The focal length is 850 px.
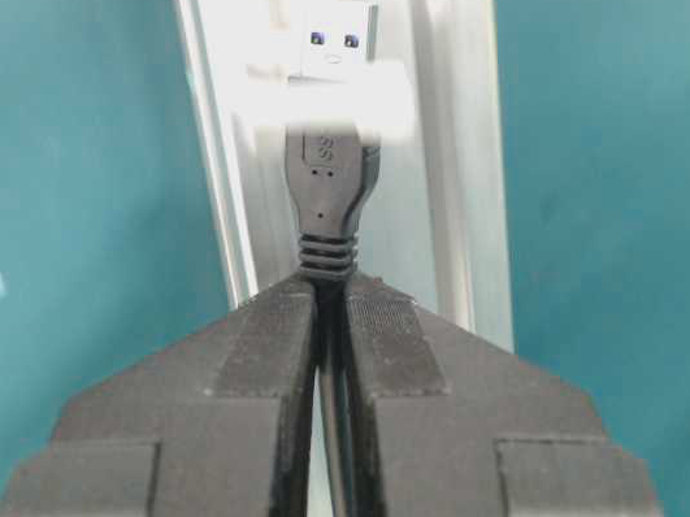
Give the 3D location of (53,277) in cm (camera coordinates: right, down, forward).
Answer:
(-6.2, 0.4, 17.9)

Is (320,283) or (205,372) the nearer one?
(205,372)

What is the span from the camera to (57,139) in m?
0.171

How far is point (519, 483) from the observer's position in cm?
7.3

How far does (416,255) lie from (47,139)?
0.084 meters

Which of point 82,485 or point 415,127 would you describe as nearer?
point 82,485

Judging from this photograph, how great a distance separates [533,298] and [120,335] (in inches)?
4.14

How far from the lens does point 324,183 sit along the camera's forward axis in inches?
5.73

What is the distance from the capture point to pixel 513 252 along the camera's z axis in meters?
0.215

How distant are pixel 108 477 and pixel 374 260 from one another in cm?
12.8

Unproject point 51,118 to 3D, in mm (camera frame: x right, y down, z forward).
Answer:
(-59, -28, 169)

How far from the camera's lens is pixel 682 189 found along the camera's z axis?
0.226 m

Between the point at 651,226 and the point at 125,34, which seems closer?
the point at 125,34

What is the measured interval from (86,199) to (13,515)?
11.6 centimetres

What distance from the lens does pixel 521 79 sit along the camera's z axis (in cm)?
20.1

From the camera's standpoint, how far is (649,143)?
0.218m

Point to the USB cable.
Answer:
(333,264)

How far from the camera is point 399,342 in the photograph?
10.6 cm
